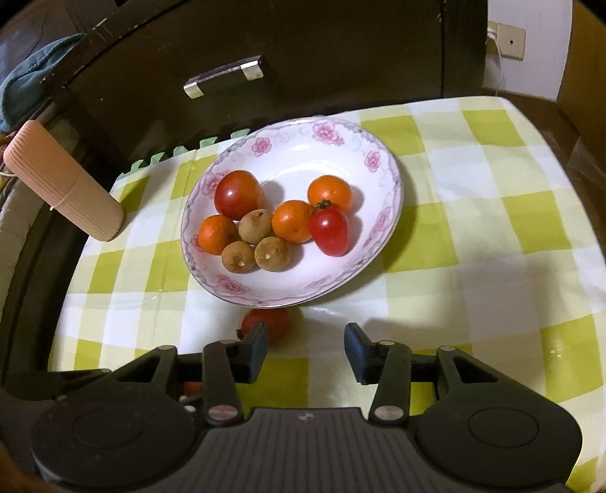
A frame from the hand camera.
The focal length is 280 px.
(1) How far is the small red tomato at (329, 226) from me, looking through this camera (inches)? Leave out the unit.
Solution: 7.2
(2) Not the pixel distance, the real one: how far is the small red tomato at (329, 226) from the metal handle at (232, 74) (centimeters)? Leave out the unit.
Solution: 19.2
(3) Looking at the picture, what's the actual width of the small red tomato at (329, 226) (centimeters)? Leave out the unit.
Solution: 2.6
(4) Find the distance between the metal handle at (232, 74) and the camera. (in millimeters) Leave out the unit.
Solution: 230
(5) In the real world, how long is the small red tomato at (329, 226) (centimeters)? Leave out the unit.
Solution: 3.7
